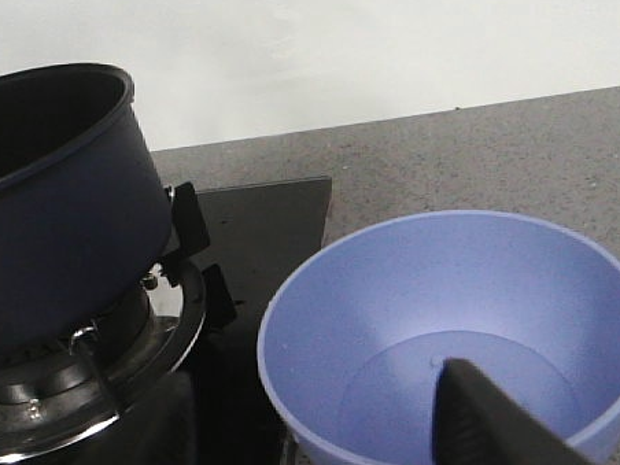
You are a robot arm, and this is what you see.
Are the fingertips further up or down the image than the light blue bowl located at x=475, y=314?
down
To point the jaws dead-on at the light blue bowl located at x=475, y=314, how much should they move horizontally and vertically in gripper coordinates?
right by 3.3 inches; down by 3.4 inches
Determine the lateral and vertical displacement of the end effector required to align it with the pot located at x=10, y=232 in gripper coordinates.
left by 4.9 inches; down by 1.1 inches
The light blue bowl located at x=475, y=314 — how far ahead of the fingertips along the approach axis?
about 7.9 inches
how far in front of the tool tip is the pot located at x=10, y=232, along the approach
about 6.5 inches
